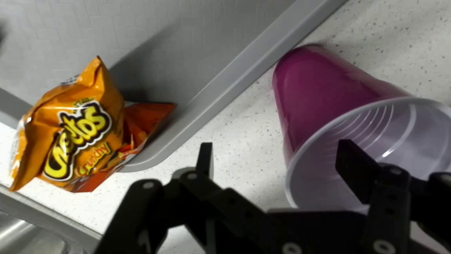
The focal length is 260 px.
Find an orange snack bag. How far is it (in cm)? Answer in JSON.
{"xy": [77, 137], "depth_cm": 16.5}
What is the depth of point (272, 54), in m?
0.201
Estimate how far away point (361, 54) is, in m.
0.211
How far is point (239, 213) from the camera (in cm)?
8.8
